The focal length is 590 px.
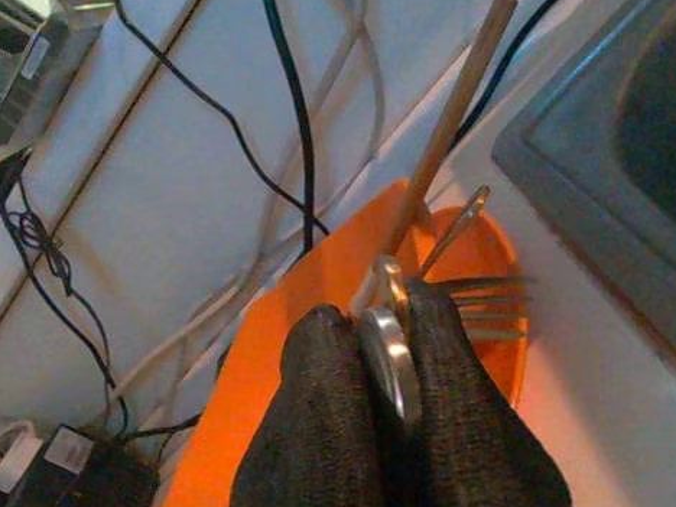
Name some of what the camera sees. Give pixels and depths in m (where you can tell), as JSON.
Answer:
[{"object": "thin metal utensil", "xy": [390, 361], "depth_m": 0.074}, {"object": "orange bowl", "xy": [467, 252]}, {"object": "wooden stick", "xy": [451, 107]}]

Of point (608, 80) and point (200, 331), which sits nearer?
point (608, 80)

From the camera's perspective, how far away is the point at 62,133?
39.7cm

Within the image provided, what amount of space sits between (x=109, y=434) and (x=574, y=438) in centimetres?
45.9

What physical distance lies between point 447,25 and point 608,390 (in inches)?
11.16

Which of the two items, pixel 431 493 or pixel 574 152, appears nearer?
pixel 431 493

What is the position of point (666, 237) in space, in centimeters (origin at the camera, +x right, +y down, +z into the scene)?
(11.6, -0.5, 20.7)

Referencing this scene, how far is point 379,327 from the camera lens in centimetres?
8.0

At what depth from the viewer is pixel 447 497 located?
59mm

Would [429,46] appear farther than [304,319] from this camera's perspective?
Yes

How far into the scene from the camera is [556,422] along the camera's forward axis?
193 millimetres

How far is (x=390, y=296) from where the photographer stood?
0.087 metres

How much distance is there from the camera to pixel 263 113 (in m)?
0.397

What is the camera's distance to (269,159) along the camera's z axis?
1.350 feet

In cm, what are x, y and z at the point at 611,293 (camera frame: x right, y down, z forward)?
(9.8, 1.5, 21.0)

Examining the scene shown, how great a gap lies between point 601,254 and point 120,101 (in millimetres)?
311

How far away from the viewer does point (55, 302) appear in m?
0.471

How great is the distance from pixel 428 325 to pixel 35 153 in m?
0.402
